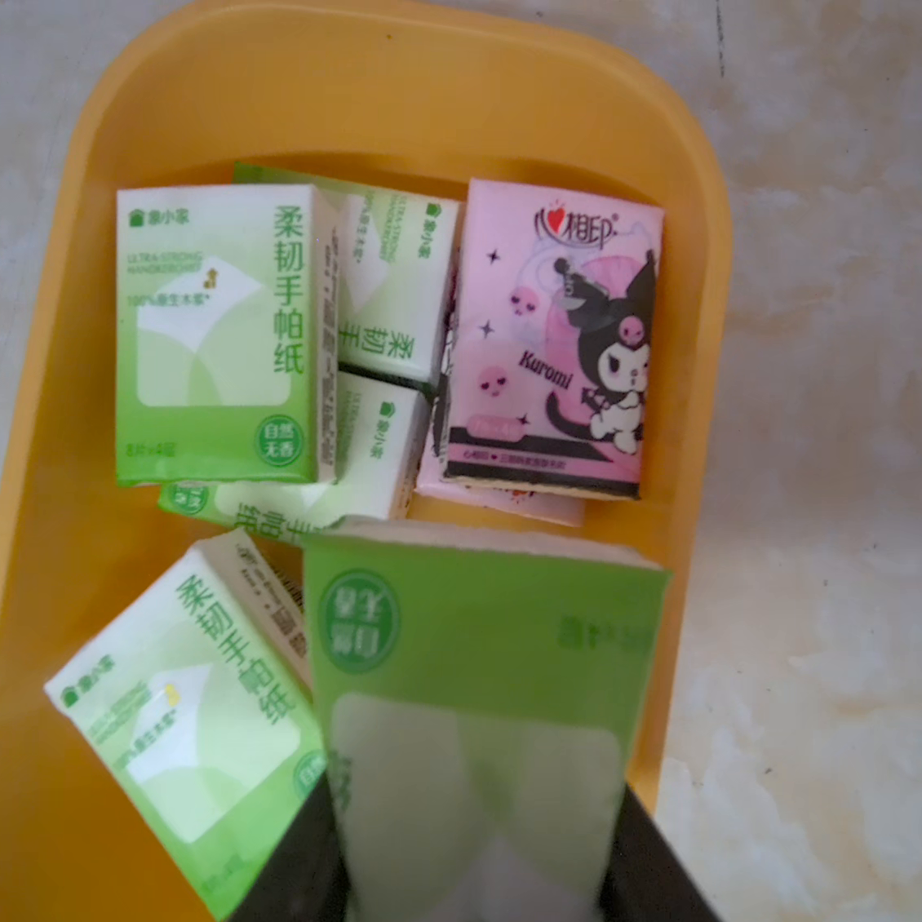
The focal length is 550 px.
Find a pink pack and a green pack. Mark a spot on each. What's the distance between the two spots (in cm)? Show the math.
Pink pack: pixel (551, 347), depth ≈ 14.3 cm
Green pack: pixel (224, 251), depth ≈ 14.7 cm
Offset in the image plane ≈ 9.0 cm
Depth offset = 14.7 - 14.3 = 0.4 cm
Distance = sqrt(offset in the image plane^2 + depth offset^2) = sqrt(9.0^2 + 0.4^2) = 9.0 cm
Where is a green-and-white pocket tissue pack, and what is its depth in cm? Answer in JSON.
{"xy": [181, 693], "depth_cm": 13.8}
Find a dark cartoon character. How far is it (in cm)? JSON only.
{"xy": [611, 322], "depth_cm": 14.5}
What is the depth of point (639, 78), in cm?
13.6
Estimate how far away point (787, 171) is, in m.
0.204
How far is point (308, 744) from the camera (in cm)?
13.6
